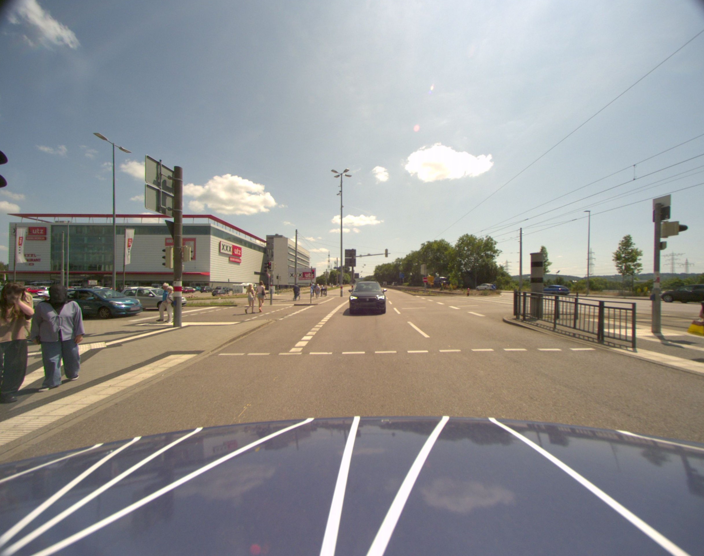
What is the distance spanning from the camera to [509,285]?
5365 cm

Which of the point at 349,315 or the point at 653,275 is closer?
the point at 653,275

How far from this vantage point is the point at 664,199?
22.4 feet

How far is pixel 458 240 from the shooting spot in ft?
230

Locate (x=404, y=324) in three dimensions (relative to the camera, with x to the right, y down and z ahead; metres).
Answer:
(1.97, 1.72, 9.60)

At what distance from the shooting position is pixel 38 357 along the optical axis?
13.4ft

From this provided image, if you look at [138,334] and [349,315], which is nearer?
[138,334]

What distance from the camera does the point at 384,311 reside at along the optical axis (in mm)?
14307

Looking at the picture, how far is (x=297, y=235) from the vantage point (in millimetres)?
50428

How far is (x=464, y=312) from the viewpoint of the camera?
42.5 ft

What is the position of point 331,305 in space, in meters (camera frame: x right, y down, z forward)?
(-1.46, 2.02, 19.35)

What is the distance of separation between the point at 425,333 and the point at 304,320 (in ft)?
19.1

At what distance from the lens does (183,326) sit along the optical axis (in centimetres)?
1108

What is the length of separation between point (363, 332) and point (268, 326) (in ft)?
14.0

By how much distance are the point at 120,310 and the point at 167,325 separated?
158 inches

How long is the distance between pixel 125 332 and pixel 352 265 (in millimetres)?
28276

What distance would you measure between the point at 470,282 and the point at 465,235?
1276 centimetres

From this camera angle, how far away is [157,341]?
8514mm

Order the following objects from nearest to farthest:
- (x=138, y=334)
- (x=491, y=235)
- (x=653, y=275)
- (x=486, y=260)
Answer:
(x=653, y=275)
(x=138, y=334)
(x=486, y=260)
(x=491, y=235)

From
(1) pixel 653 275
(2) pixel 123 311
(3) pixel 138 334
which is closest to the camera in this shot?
(1) pixel 653 275

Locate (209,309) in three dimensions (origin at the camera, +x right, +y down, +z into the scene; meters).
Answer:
(-9.57, 2.10, 17.82)

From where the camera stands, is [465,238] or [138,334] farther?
[465,238]

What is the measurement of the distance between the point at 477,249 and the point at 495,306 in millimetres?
55363
